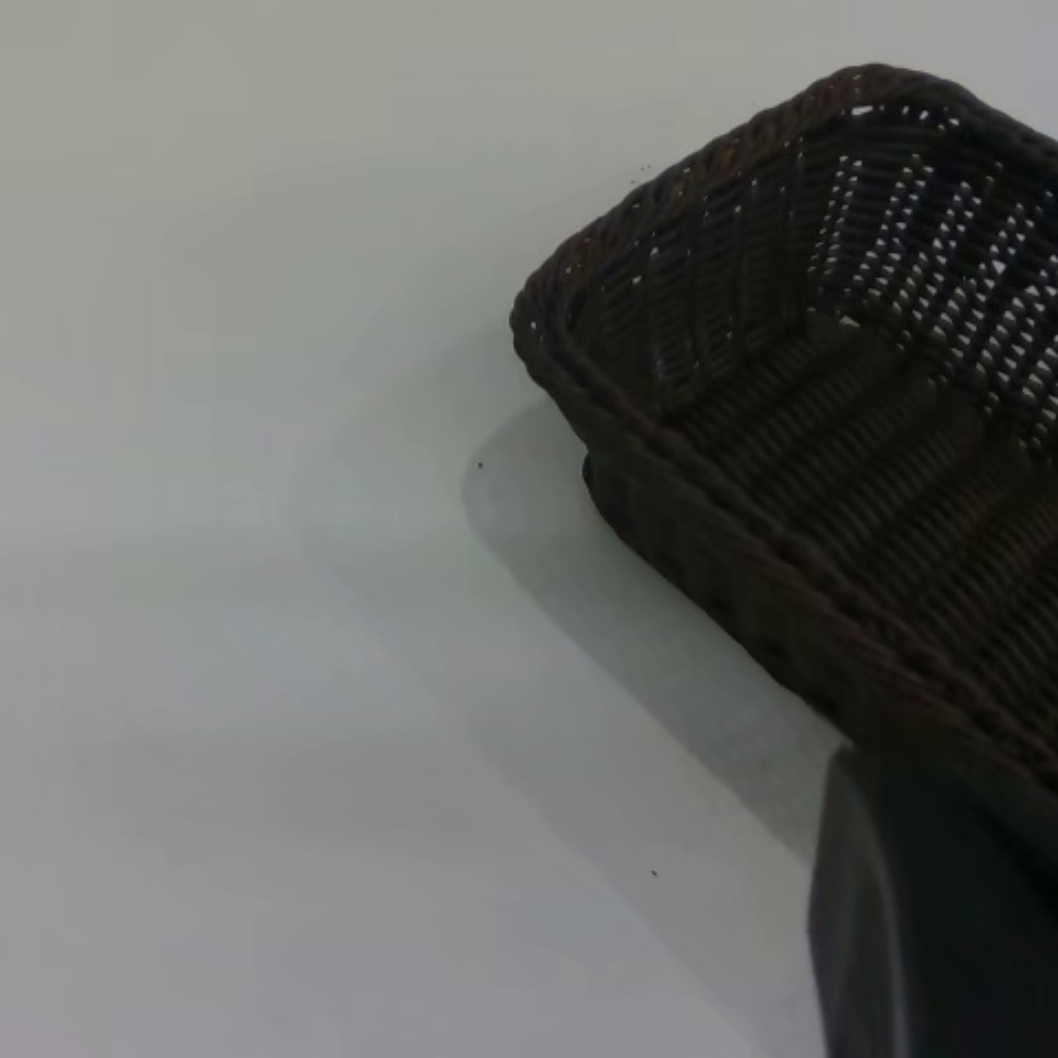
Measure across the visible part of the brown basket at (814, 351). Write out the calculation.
Physical size ~ 21.3 cm
Edges: (805, 93), (805, 695)
Size in pixels = 695 - 93 = 602 px
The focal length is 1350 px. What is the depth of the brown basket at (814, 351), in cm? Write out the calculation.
Distance from the camera = focal length * physical size / size in pixels = 1350 * 21.3 / 602 = 47.8 cm
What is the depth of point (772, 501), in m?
0.491
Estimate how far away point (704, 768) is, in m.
0.437
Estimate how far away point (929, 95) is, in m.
0.483
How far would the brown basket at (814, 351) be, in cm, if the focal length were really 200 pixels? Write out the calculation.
Distance from the camera = focal length * physical size / size in pixels = 200 * 21.3 / 602 = 7.1 cm
